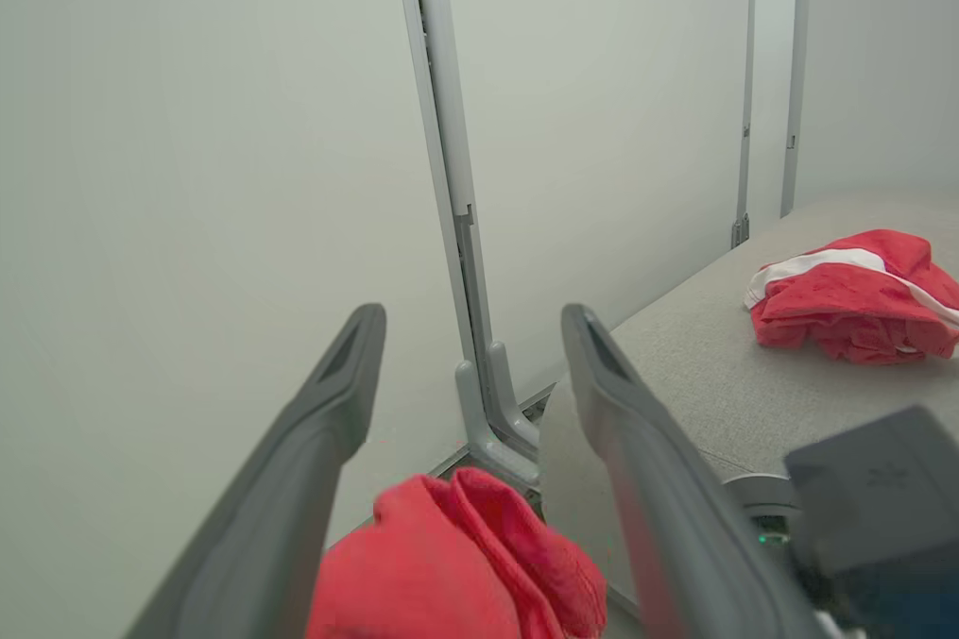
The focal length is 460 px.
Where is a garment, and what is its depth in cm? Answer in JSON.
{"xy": [862, 295], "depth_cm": 38.5}
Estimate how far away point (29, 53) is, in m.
0.379
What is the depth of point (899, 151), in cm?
115.0
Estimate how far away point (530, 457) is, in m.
0.821
